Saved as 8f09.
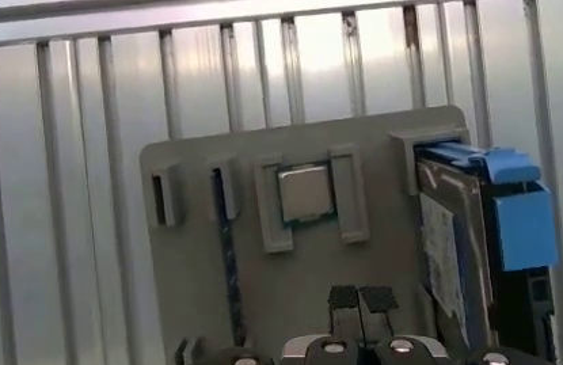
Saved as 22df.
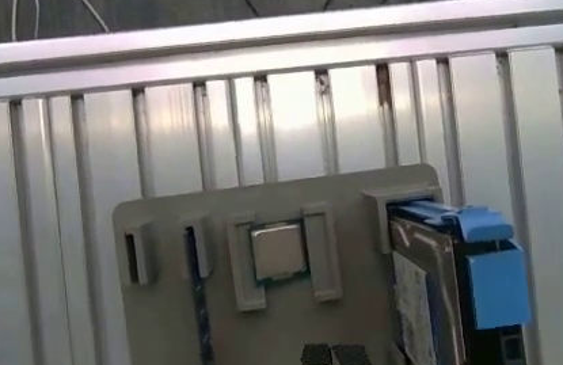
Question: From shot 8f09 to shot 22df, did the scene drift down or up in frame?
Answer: down

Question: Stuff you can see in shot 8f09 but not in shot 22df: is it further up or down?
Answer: down

